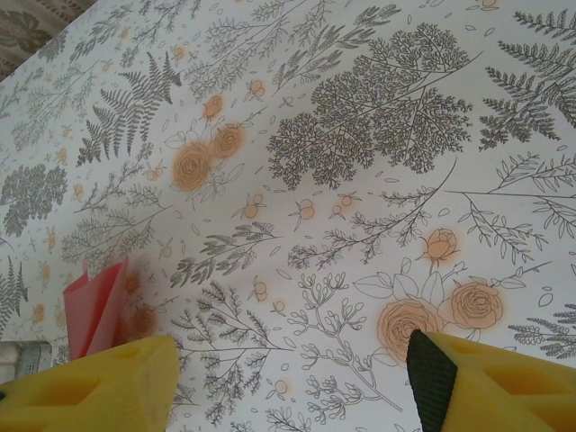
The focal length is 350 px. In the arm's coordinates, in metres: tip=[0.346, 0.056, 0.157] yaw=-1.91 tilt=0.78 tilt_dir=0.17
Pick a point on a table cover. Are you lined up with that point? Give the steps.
Table cover: pixel (322, 179)
Where the gripper would land, going straight down: (393, 317)
Offset right in the image ~ -0.042 m
Offset up in the image ~ 0.096 m
Image right, in the arm's axes = (cos(yaw), sin(yaw)) = (cos(-1.91), sin(-1.91)) = (-0.333, -0.943)
Image up, in the arm's axes = (-sin(yaw), cos(yaw)) = (0.943, -0.333)
Move = offset right * image right + offset up * image up = -0.042 * (-0.333, -0.943) + 0.096 * (0.943, -0.333) = (0.105, 0.008) m
New position = tip + move = (0.346, 0.056) + (0.105, 0.008) = (0.451, 0.064) m
Distance to move = sqrt(0.105**2 + 0.008**2) = 0.105 m
Lined up (within 0.02 m)? 0.105 >= 0.02, so no
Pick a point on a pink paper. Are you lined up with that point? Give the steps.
Pink paper: pixel (93, 301)
Where the gripper would land, going straight down: (393, 317)
Offset right in the image ~ -0.267 m
Offset up in the image ~ 0.012 m
Image right, in the arm's axes = (cos(yaw), sin(yaw)) = (cos(-1.91), sin(-1.91)) = (-0.333, -0.943)
Image up, in the arm's axes = (-sin(yaw), cos(yaw)) = (0.943, -0.333)
Move = offset right * image right + offset up * image up = -0.267 * (-0.333, -0.943) + 0.012 * (0.943, -0.333) = (0.100, 0.248) m
New position = tip + move = (0.346, 0.056) + (0.100, 0.248) = (0.446, 0.304) m
Distance to move = sqrt(0.100**2 + 0.248**2) = 0.267 m
Lined up (within 0.02 m)? 0.267 >= 0.02, so no
